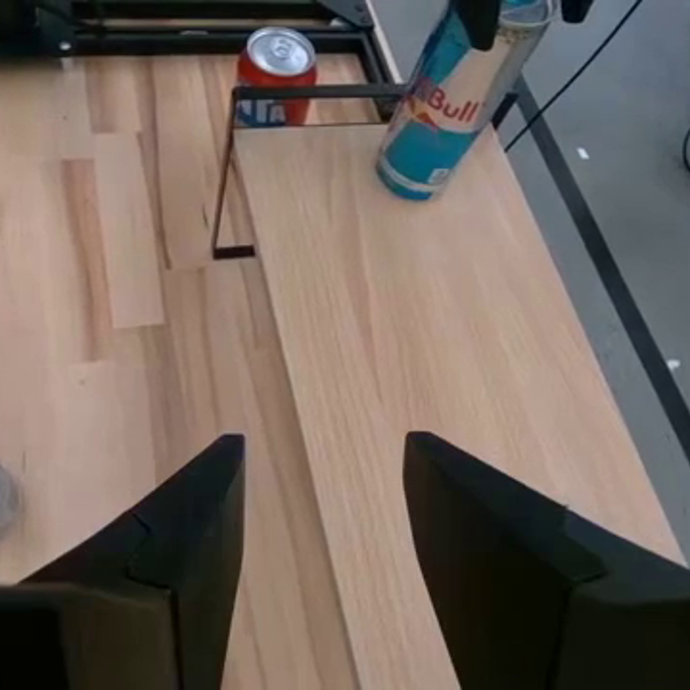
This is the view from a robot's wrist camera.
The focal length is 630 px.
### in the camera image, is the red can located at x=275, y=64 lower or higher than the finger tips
higher

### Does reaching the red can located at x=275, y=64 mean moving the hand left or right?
left

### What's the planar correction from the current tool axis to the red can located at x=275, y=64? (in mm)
left by 11mm, up by 94mm

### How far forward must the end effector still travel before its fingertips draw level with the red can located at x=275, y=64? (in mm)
~437mm

